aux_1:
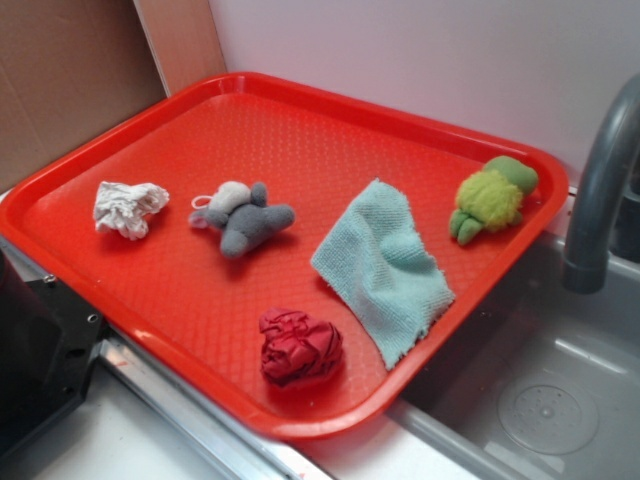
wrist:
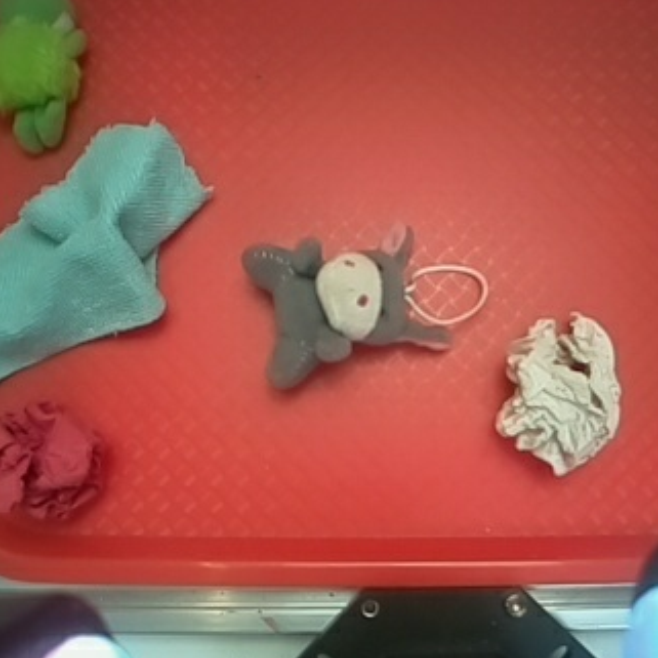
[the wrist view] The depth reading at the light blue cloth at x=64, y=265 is 10 inches.
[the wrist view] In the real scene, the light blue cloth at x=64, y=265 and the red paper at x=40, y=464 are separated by 3 inches, point to point.
